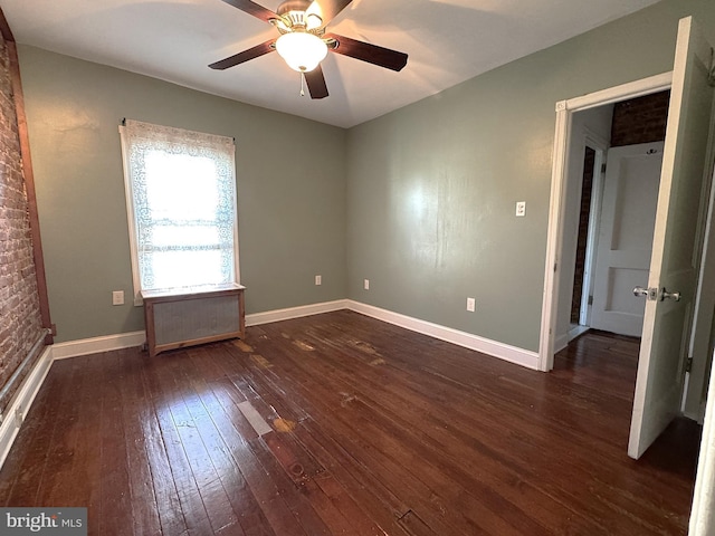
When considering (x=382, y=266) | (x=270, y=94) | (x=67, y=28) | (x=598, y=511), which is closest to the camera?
(x=598, y=511)

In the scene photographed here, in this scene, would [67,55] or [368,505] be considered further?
[67,55]

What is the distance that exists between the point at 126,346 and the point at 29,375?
87cm

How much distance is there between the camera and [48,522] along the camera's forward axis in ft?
4.09

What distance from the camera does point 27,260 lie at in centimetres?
238

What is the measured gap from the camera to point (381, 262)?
3.99 meters

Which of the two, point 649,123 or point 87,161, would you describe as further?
point 649,123

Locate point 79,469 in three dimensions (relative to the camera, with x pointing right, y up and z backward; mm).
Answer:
(-1297, -942, -1496)

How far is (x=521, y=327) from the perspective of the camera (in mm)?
2693

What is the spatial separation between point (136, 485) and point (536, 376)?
2.58 meters

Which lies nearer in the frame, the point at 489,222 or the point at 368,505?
the point at 368,505

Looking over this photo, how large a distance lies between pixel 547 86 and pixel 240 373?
3207mm

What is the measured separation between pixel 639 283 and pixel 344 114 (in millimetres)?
3699

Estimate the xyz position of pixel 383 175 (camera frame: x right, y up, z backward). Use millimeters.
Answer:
(314, 1101, -3826)

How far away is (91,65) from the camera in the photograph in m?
2.66

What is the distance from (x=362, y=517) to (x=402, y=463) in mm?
354

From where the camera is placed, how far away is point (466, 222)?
3.02m

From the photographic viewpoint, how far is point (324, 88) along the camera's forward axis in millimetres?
2283

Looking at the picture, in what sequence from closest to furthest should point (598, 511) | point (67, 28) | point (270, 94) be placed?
point (598, 511) → point (67, 28) → point (270, 94)

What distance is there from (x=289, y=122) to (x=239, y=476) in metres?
3.57

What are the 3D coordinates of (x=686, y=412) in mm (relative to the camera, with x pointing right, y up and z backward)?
(1983, -872, -1930)

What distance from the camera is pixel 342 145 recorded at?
430 cm

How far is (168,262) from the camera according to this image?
3141 millimetres
